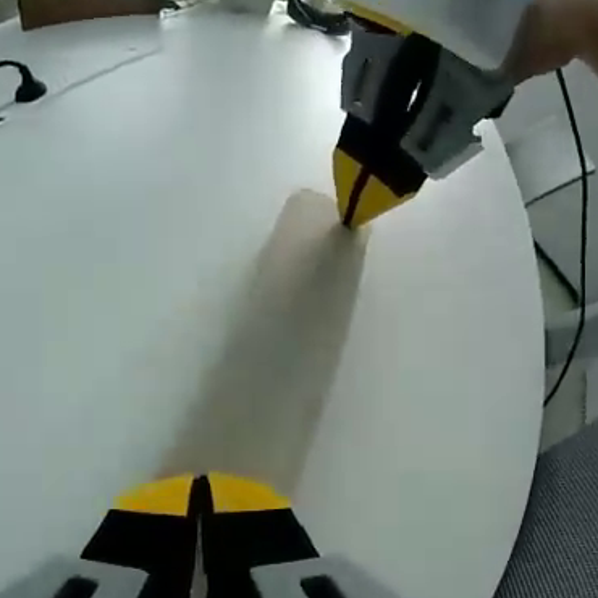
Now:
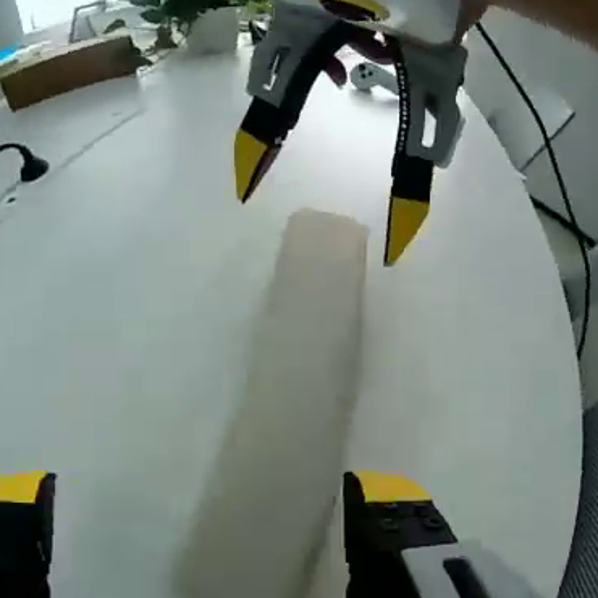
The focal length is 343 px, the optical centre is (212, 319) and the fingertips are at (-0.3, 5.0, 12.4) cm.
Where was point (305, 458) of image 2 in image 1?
[265, 458]
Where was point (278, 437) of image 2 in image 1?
[235, 431]
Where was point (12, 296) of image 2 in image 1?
out of view
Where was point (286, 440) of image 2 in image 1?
[243, 436]
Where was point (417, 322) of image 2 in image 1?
[396, 337]
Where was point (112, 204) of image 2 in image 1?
[103, 142]
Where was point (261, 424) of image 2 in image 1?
[218, 414]
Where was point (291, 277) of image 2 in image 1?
[280, 261]
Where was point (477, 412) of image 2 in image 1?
[435, 443]
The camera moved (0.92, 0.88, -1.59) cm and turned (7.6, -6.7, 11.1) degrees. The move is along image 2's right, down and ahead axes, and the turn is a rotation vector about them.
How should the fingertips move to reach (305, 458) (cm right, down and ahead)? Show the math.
Same point in image 1: (265, 458)
Lens distortion: too large to triangulate
Depth by eye ≈ 15.9 cm
Right of the camera ≈ 4.8 cm
Down from the camera ≈ 7.0 cm
Offset = (right, down, depth) − fingertips = (4.8, 7.0, 15.9) − (-0.3, 5.0, 12.4) = (5.1, 2.0, 3.5) cm
Would closing now pinch that exact spot? no
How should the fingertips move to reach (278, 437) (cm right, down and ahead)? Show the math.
Same point in image 1: (235, 431)
Lens distortion: too large to triangulate
Depth by eye ≈ 16.7 cm
Right of the camera ≈ 3.4 cm
Down from the camera ≈ 6.0 cm
Offset = (right, down, depth) − fingertips = (3.4, 6.0, 16.7) − (-0.3, 5.0, 12.4) = (3.7, 1.0, 4.3) cm
Would closing now pinch that exact spot? no
